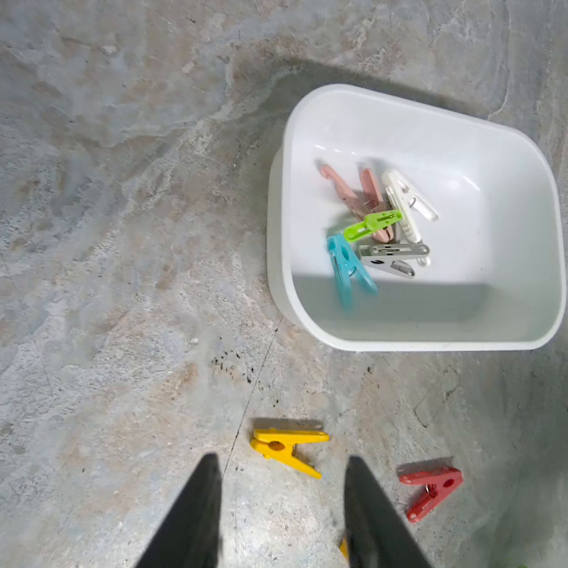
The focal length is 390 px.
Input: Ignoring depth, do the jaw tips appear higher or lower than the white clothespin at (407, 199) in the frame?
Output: lower
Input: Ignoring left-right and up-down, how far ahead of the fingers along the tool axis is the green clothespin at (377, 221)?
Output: 8.6 inches
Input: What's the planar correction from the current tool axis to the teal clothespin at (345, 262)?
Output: right 2.0 inches, down 2.4 inches
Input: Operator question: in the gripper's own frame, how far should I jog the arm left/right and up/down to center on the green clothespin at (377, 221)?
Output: right 2.9 inches, down 1.3 inches
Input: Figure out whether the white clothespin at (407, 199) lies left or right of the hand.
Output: right
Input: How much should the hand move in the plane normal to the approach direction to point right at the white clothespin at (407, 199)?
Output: right 4.1 inches, down 1.0 inches
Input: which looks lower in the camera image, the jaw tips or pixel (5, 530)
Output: pixel (5, 530)
